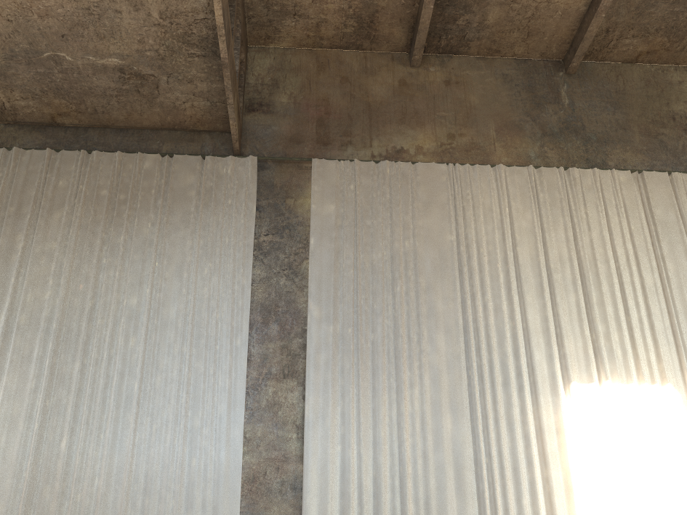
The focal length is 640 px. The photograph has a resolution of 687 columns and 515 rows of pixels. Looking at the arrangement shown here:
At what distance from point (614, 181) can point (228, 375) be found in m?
7.86

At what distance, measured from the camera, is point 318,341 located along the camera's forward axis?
10.1 m

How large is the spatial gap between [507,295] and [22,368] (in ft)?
25.5

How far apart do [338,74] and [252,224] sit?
3.95 metres

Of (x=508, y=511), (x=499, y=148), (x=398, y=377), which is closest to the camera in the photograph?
(x=508, y=511)

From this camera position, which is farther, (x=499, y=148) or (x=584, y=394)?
(x=499, y=148)

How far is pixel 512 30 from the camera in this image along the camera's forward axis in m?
13.1

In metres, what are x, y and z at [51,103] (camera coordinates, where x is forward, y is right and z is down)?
(11.58, -5.10, -2.66)

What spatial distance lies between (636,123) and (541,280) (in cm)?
446

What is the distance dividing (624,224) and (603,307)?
182 cm

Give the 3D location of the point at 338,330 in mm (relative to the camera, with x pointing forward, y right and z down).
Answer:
(10229, -83, 1182)

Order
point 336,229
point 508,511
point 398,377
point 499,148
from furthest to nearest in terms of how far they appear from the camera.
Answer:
1. point 499,148
2. point 336,229
3. point 398,377
4. point 508,511

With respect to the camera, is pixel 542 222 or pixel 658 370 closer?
pixel 658 370

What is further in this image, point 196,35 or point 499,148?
point 499,148

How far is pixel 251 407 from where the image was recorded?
31.5 ft

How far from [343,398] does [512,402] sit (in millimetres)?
2630

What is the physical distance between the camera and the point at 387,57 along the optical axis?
13.5 meters

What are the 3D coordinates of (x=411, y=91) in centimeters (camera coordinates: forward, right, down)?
(1308, 133, -324)

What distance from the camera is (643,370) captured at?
1013cm

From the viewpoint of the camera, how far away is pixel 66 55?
10685 mm

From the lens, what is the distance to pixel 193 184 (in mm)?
11414

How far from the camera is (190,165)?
1161cm

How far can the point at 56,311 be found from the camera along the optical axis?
32.7ft
